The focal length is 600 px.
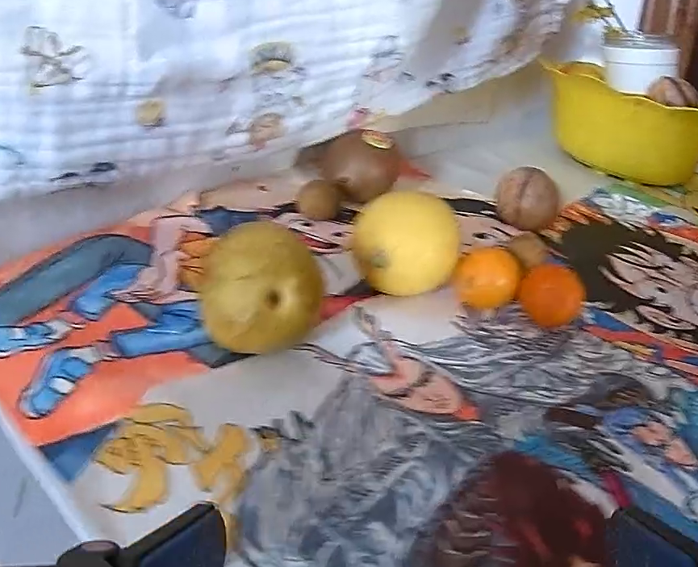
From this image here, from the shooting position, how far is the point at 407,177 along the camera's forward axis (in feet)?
1.579

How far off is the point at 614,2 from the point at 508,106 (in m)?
0.241

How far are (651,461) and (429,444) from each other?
0.087 m

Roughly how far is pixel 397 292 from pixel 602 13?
461mm

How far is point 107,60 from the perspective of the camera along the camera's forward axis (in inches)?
10.09

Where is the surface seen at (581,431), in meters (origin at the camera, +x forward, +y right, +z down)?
(0.215, 0.090, 0.057)

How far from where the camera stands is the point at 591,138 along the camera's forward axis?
549mm

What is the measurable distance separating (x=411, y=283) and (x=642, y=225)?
284 mm

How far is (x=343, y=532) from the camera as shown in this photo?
161 millimetres

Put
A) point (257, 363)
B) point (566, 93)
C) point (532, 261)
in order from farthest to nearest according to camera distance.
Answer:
1. point (566, 93)
2. point (532, 261)
3. point (257, 363)

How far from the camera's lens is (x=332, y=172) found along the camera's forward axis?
1.328 feet

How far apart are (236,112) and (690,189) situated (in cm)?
51.8

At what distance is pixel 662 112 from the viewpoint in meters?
0.483

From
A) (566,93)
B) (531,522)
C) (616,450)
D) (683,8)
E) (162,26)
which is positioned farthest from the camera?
(683,8)

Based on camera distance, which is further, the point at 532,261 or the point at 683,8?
the point at 683,8

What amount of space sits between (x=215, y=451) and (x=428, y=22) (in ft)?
1.164

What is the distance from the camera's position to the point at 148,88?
27.6 cm

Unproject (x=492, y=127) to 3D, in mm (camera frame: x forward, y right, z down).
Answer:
(617, 150, -171)

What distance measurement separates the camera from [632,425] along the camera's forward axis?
0.723 ft

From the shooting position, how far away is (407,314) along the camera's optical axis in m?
0.284

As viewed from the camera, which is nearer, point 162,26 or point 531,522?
point 531,522

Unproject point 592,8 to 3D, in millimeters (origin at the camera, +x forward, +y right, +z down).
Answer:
(564, 252, -309)

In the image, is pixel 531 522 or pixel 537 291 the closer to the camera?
pixel 531 522
